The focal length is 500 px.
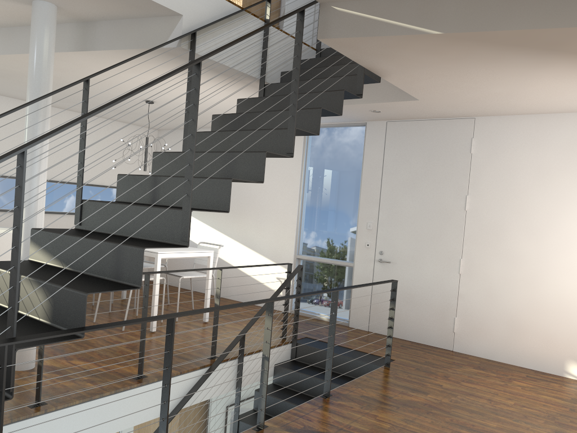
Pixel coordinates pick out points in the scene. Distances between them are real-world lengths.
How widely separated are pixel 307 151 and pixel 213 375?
294cm

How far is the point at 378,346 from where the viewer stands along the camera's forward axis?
466cm

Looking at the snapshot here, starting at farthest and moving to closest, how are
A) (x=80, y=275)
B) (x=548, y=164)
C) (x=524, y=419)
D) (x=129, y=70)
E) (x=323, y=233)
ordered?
(x=323, y=233) → (x=548, y=164) → (x=129, y=70) → (x=524, y=419) → (x=80, y=275)

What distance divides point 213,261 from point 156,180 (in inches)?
104

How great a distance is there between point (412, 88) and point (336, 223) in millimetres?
2067

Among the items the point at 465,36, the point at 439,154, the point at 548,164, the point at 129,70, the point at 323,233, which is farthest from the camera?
the point at 323,233

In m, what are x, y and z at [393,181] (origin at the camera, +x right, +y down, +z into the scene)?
(1.07, -0.49, 5.10)

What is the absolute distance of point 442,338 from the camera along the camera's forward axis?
188 inches

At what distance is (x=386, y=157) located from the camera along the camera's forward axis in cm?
514

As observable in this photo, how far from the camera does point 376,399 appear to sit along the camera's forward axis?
3301 mm

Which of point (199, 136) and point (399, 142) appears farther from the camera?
point (399, 142)

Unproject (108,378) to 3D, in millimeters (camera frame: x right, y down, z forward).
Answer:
(-1186, 978, 3292)

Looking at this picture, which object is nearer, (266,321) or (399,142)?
(266,321)

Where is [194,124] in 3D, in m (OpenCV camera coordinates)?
(-0.42, -0.47, 2.22)

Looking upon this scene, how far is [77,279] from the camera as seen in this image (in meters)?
2.12

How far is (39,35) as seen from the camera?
3201 mm

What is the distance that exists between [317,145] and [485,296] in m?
2.45

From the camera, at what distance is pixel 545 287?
14.0ft

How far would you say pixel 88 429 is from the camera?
2.96 meters

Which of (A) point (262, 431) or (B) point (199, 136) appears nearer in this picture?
(A) point (262, 431)

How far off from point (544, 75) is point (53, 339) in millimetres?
3203

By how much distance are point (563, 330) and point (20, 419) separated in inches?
158

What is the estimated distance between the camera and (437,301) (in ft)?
15.8
